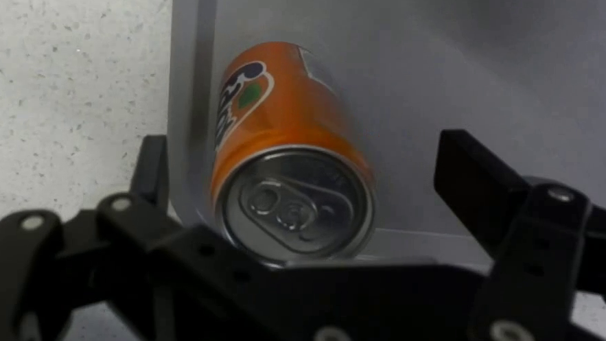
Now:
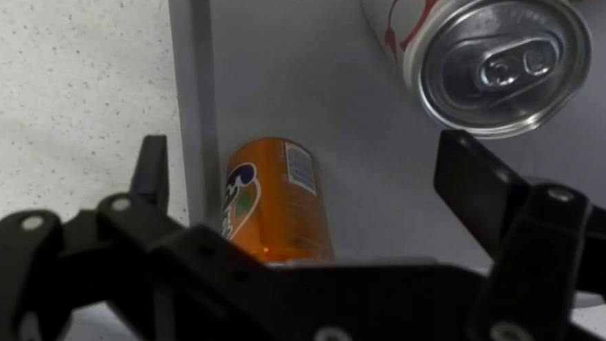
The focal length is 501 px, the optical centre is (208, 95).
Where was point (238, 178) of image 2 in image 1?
[241, 76]
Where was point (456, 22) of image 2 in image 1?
out of view
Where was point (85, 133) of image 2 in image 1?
[48, 19]
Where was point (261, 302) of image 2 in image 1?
on the gripper
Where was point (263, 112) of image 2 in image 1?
[275, 9]
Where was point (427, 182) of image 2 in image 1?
[455, 120]
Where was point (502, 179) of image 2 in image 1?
on the gripper
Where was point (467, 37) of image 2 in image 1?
out of view
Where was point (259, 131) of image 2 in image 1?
[266, 34]
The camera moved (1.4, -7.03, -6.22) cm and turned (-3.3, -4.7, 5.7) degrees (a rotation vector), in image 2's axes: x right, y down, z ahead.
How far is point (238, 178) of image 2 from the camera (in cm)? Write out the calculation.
Same point in image 1: (241, 76)
Lens distortion: small
Without the rotation = (241, 76) rotated by (3.3, 4.7, -5.7) degrees = (279, 41)
Shift in y = 41 - 178 = -137 px
Pixels from centre = 41 - 95 = -54 px
Depth = (focal length * move down - pixels from centre * move ahead) / shift = (501 * (-7.03) - (-54) * (-6.22)) / (-137) = (-3522.03 - 335.88) / (-137) = -3857.91 / (-137) = 28.2 cm
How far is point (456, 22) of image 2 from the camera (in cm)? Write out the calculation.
Same point in image 1: out of view, so can't triangulate
Estimated depth ≈ 16.4 cm
